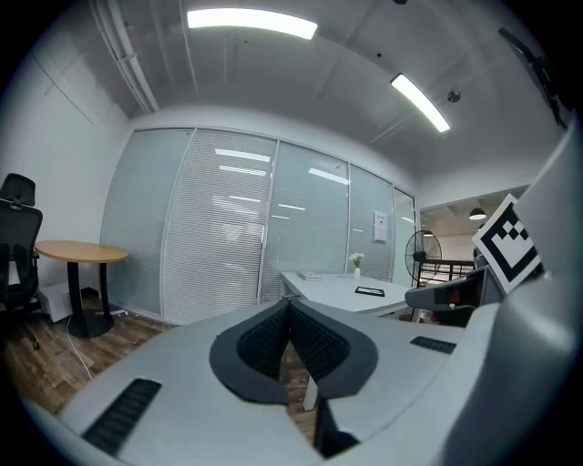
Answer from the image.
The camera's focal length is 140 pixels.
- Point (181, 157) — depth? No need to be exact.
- 48 inches.
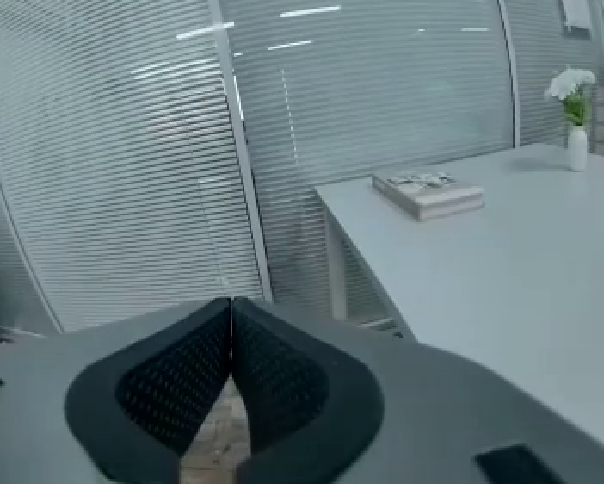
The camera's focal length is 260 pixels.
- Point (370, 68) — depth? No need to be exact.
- 28 inches.
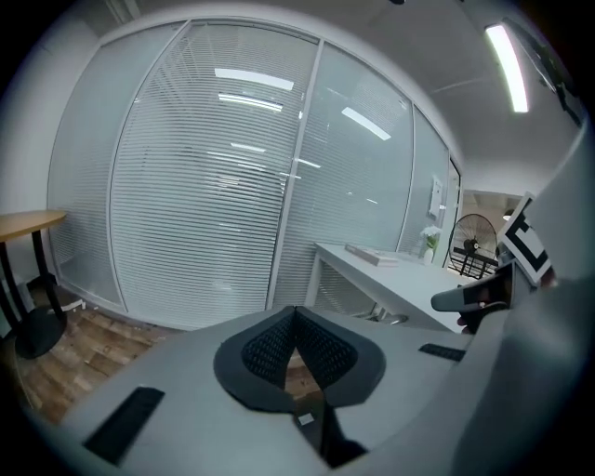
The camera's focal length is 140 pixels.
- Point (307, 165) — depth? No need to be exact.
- 29 inches.
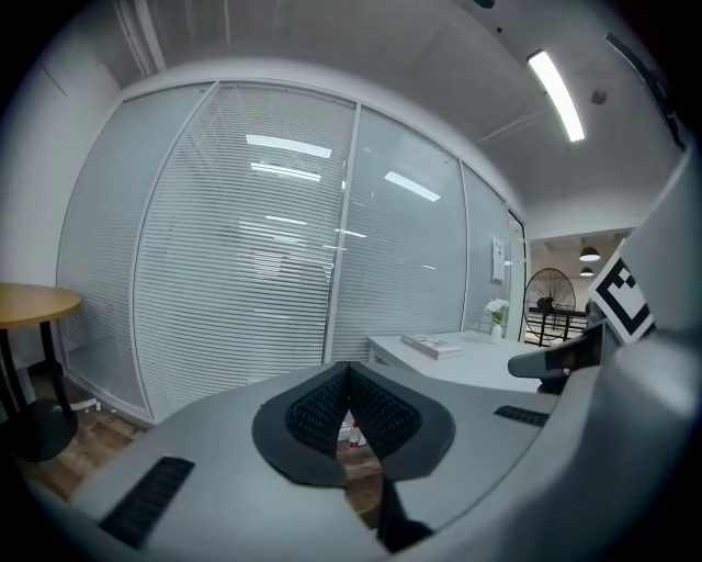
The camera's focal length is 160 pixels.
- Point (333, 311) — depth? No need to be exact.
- 32 inches.
